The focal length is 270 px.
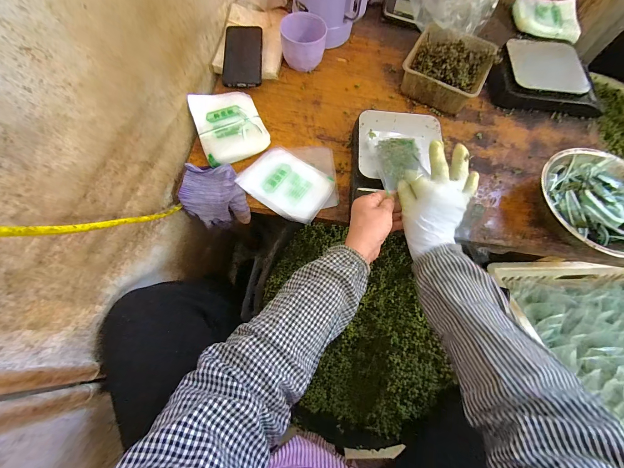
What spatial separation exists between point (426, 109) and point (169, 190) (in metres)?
0.528

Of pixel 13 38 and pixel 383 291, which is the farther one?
pixel 383 291

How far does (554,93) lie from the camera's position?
538 mm

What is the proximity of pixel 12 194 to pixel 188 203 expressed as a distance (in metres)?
0.231

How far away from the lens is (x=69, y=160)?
27.4cm

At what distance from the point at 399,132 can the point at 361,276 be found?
10.80 inches

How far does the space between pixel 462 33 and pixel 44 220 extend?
77.8cm

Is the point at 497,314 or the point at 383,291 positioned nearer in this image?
the point at 497,314

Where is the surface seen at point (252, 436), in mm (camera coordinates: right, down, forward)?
(-50, 170, 225)

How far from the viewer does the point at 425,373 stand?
1.577 feet

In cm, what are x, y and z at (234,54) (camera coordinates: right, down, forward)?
(-16.2, -37.5, 56.0)

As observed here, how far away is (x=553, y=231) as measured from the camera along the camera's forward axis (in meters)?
0.456

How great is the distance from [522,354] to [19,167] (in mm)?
489

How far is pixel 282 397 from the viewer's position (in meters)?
0.257

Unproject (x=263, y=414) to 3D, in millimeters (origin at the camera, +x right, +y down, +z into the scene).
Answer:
(-43, 162, 240)

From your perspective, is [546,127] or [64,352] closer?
[64,352]

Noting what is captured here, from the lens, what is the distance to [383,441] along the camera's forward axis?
479 mm

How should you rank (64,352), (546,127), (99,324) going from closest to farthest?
(64,352), (99,324), (546,127)

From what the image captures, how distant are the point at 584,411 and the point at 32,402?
0.484 m

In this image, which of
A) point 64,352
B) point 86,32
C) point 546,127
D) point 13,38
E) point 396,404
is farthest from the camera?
point 546,127

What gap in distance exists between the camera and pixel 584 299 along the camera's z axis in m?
0.560

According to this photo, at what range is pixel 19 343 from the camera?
252 mm

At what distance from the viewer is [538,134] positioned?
1.796ft
